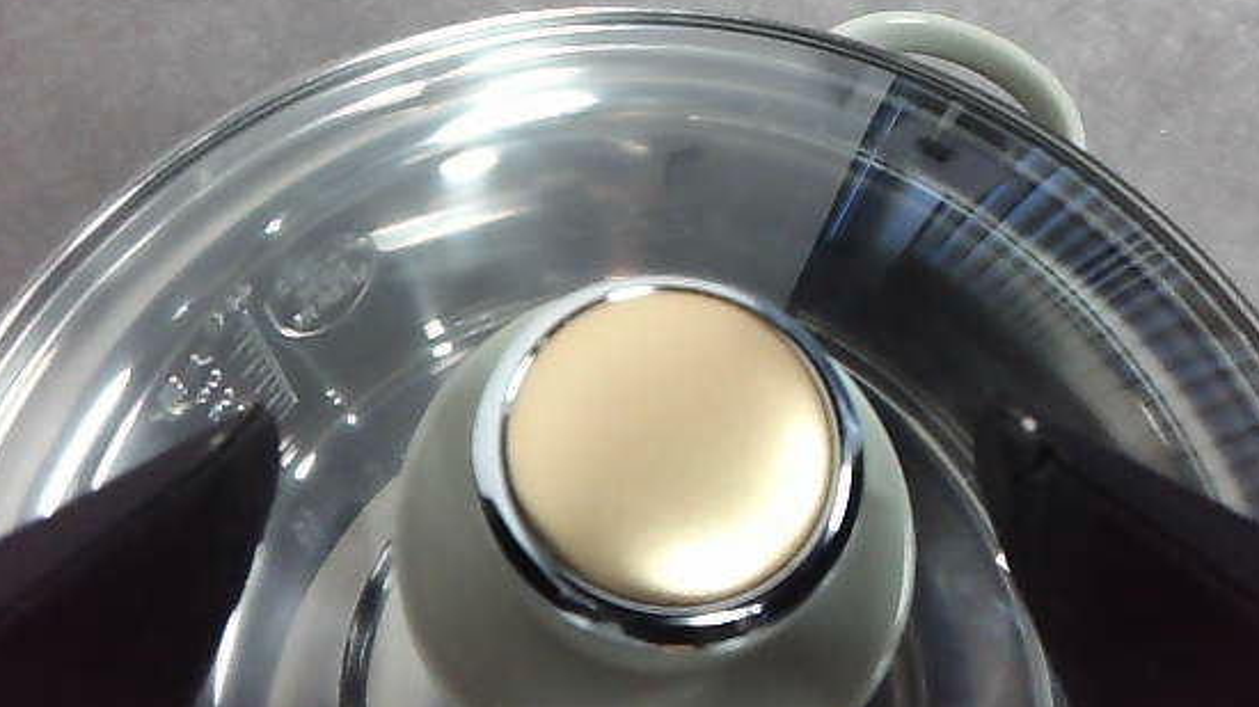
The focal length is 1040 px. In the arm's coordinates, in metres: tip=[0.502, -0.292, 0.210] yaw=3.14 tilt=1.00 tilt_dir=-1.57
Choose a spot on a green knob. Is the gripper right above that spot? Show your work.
Green knob: pixel (658, 527)
Spot straight below the gripper: (627, 433)
Gap right in the image: about 0.004 m
Gap up in the image: about -0.014 m
Image right, in the arm's axes = (cos(yaw), sin(yaw)) = (cos(3.14), sin(3.14)) = (-1.000, 0.002)
Image up, in the arm's axes = (-sin(yaw), cos(yaw)) = (-0.002, -1.000)
Move = gap right * image right + gap up * image up = 0.004 * (-1.000, 0.002) + (-0.014) * (-0.002, -1.000) = (-0.004, 0.014) m
Goal = tip + move = (0.502, -0.292) + (-0.004, 0.014) = (0.498, -0.278) m
Length of the move = sqrt((-0.004)^2 + 0.014^2) = 0.015 m
Lined up (within 0.02 m)? 0.015 < 0.02, so yes
